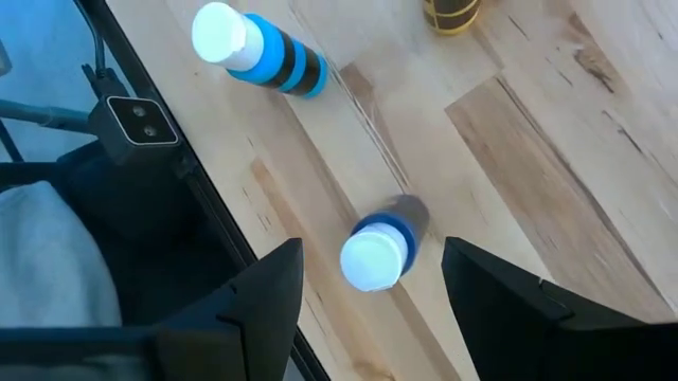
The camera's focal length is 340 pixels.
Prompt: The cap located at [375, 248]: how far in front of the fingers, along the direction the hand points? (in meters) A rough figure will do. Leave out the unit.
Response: 0.03

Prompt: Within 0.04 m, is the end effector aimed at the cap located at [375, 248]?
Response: yes

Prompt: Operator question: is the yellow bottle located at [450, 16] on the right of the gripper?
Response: yes

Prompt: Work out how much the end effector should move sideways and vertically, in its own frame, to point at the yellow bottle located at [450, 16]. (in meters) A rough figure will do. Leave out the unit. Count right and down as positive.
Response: 0.05, -0.08

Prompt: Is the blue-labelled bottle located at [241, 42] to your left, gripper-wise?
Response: yes

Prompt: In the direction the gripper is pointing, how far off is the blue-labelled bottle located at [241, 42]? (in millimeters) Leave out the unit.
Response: 75

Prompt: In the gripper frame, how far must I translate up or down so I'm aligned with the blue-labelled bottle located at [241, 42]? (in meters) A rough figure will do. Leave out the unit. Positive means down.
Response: -0.07

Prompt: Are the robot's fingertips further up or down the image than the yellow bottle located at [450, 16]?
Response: down

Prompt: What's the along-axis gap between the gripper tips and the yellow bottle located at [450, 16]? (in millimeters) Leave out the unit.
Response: 109

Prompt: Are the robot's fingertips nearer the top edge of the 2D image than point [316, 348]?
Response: yes

